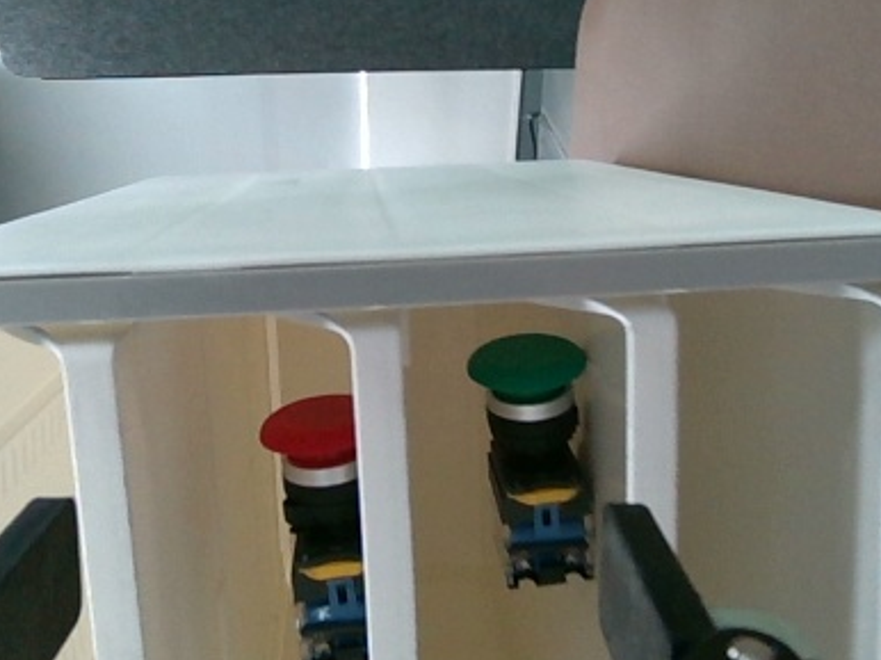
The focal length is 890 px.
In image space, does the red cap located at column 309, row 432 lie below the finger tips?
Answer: No.
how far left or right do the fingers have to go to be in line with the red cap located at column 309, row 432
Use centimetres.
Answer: 1.6 centimetres to the left.
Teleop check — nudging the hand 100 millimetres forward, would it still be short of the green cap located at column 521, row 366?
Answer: Yes.
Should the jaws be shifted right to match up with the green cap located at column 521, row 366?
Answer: Yes.
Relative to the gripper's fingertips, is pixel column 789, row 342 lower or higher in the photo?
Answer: Higher.
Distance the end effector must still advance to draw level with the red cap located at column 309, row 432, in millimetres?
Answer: About 101 millimetres.
